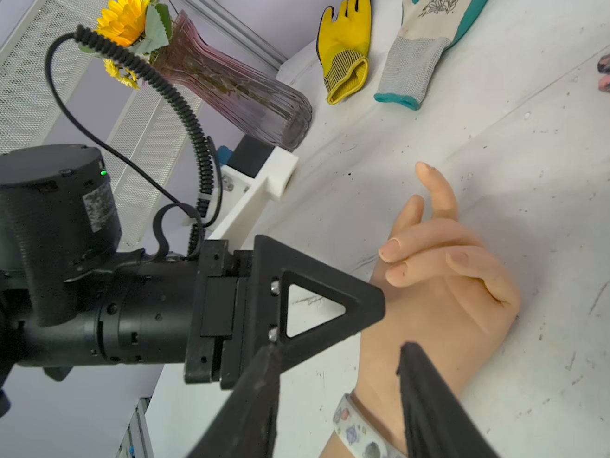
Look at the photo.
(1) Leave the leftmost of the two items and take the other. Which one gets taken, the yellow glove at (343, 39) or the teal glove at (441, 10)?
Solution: The teal glove
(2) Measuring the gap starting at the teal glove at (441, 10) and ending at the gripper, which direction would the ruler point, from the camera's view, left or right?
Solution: Left
